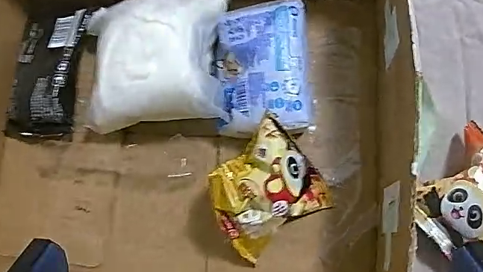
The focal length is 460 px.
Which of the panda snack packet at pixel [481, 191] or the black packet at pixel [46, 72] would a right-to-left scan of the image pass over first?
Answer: the panda snack packet
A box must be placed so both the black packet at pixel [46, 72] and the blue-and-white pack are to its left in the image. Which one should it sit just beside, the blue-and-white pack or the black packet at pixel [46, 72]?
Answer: the blue-and-white pack
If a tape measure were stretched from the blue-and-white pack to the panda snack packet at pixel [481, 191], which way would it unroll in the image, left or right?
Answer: right
